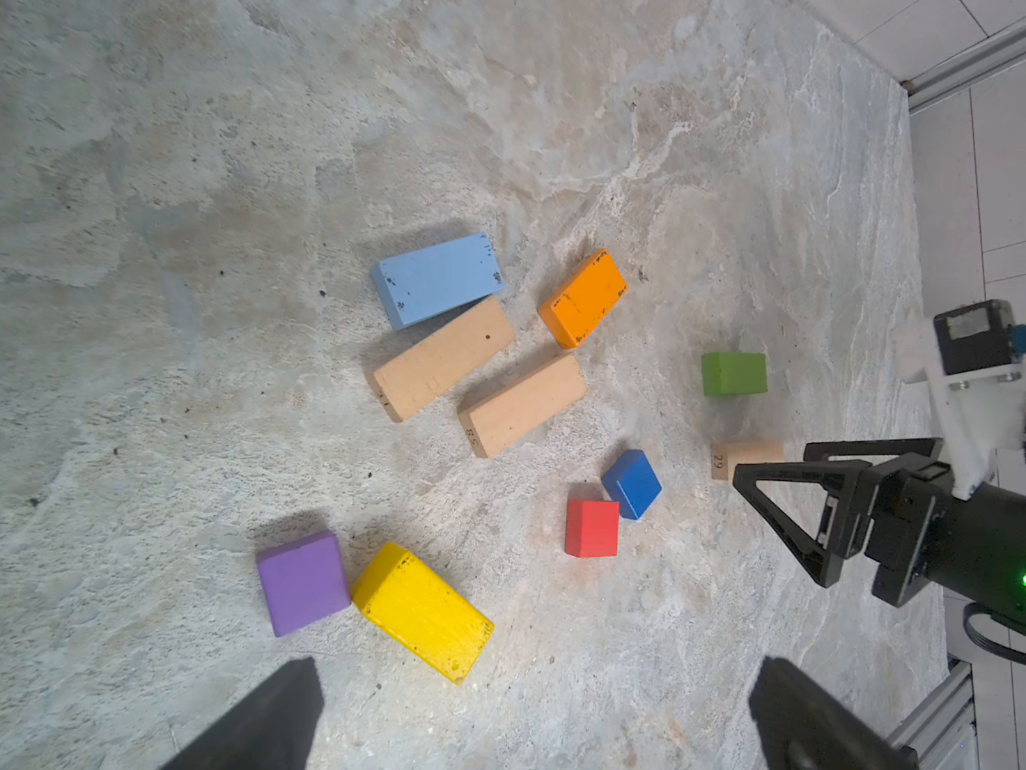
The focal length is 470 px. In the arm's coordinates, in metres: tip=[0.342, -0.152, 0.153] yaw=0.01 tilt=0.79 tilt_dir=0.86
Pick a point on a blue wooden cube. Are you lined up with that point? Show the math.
Blue wooden cube: at (632, 485)
Spot straight below the gripper: (362, 568)
Error right in the picture: about 0.158 m
Error up in the picture: about 0.029 m
Picture right, in the arm's axes = (cos(yaw), sin(yaw)) = (cos(0.01), sin(0.01)) = (1.000, 0.010)
Picture up, in the arm's axes = (-sin(yaw), cos(yaw)) = (-0.010, 1.000)
Move = error right * picture right + error up * picture up = 0.158 * (1.000, 0.010) + 0.029 * (-0.010, 1.000) = (0.158, 0.031) m
New position = tip + move = (0.342, -0.152) + (0.158, 0.031) = (0.500, -0.121) m
Length of the move = sqrt(0.158^2 + 0.031^2) = 0.161 m
Lined up (within 0.02 m)? 0.161 >= 0.02, so no
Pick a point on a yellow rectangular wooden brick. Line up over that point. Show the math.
Yellow rectangular wooden brick: at (405, 598)
Spot straight below the gripper: (362, 568)
Error right in the picture: about 0.013 m
Error up in the picture: about -0.010 m
Picture right, in the arm's axes = (cos(yaw), sin(yaw)) = (cos(0.01), sin(0.01)) = (1.000, 0.010)
Picture up, in the arm's axes = (-sin(yaw), cos(yaw)) = (-0.010, 1.000)
Move = error right * picture right + error up * picture up = 0.013 * (1.000, 0.010) + (-0.010) * (-0.010, 1.000) = (0.013, -0.010) m
New position = tip + move = (0.342, -0.152) + (0.013, -0.010) = (0.355, -0.162) m
Length of the move = sqrt(0.013^2 + (-0.010)^2) = 0.016 m
Lined up to begin with (within 0.02 m)? 0.016 < 0.02, so yes
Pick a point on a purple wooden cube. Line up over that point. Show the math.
Purple wooden cube: at (303, 578)
Spot straight below the gripper: (362, 568)
Error right in the picture: about -0.024 m
Error up in the picture: about 0.000 m
Picture right, in the arm's axes = (cos(yaw), sin(yaw)) = (cos(0.01), sin(0.01)) = (1.000, 0.010)
Picture up, in the arm's axes = (-sin(yaw), cos(yaw)) = (-0.010, 1.000)
Move = error right * picture right + error up * picture up = -0.024 * (1.000, 0.010) + 0.000 * (-0.010, 1.000) = (-0.024, 0.000) m
New position = tip + move = (0.342, -0.152) + (-0.024, 0.000) = (0.318, -0.152) m
Length of the move = sqrt((-0.024)^2 + 0.000^2) = 0.024 m
Lined up to begin with (within 0.02 m)? 0.024 >= 0.02, so no
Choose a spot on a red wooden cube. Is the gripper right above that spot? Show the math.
Red wooden cube: at (591, 517)
Spot straight below the gripper: (362, 568)
Error right in the picture: about 0.126 m
Error up in the picture: about 0.013 m
Picture right, in the arm's axes = (cos(yaw), sin(yaw)) = (cos(0.01), sin(0.01)) = (1.000, 0.010)
Picture up, in the arm's axes = (-sin(yaw), cos(yaw)) = (-0.010, 1.000)
Move = error right * picture right + error up * picture up = 0.126 * (1.000, 0.010) + 0.013 * (-0.010, 1.000) = (0.126, 0.014) m
New position = tip + move = (0.342, -0.152) + (0.126, 0.014) = (0.468, -0.138) m
Length of the move = sqrt(0.126^2 + 0.014^2) = 0.127 m
Lined up (within 0.02 m)? 0.127 >= 0.02, so no
